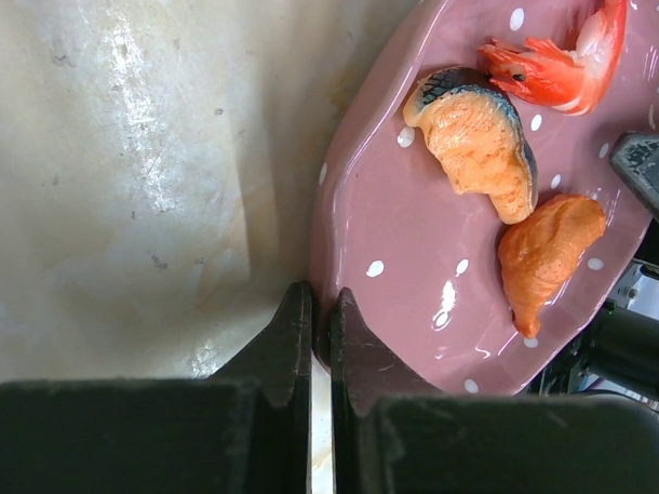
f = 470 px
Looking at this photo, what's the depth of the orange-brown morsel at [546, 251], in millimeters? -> It's about 180 millimeters away.
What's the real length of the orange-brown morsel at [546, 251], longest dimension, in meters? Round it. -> around 0.05 meters
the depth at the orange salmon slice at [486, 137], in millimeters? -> Depth: 141 millimeters.
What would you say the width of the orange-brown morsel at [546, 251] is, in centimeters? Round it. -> 3 centimeters, roughly.
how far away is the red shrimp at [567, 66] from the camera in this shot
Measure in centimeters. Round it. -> 15 centimeters or so.
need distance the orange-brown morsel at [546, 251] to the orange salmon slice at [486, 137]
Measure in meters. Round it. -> Around 0.07 meters.
